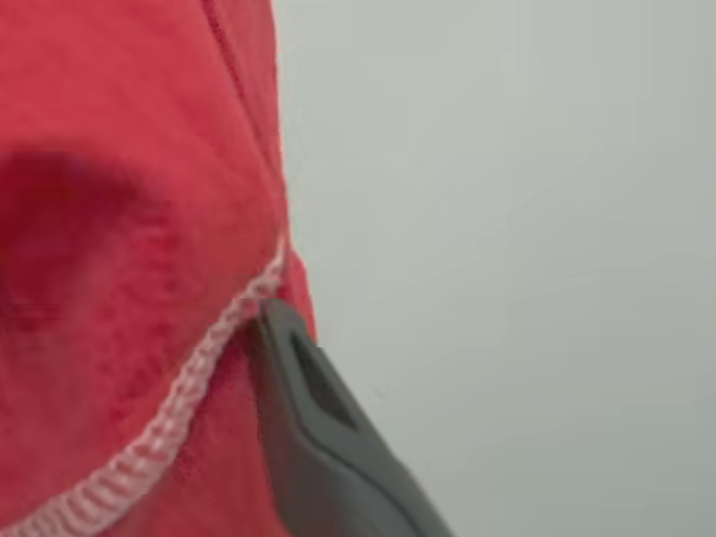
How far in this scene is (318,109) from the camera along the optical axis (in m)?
0.677

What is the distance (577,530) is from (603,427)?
0.101 metres

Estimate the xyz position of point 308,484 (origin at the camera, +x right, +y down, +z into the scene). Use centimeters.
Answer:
(-0.5, 2.4, 8.4)

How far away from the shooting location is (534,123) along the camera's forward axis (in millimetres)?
624

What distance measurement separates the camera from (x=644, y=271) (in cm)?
63.1

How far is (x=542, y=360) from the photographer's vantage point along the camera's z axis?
0.678 meters

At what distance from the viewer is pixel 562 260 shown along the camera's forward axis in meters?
0.648

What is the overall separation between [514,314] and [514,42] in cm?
21.4

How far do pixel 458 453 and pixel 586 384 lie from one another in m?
0.130

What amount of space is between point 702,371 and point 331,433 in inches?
23.87

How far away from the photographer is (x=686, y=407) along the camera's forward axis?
0.651 meters

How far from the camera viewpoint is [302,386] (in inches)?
3.60

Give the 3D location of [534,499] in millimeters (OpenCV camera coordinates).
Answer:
(144, 199, 719)

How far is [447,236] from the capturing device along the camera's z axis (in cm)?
67.4

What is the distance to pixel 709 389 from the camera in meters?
0.641

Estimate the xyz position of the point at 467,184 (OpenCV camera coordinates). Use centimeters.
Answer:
(8.1, -6.8, 65.4)
